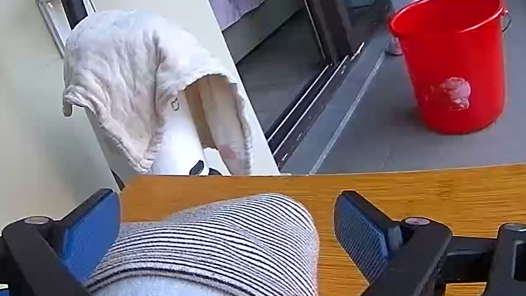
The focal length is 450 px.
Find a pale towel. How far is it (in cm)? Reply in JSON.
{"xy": [127, 61], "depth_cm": 48.9}
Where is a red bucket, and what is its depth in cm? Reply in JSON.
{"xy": [451, 37], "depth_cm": 102.0}
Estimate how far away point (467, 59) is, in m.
1.032
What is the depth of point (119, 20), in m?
0.529
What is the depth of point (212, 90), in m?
0.569
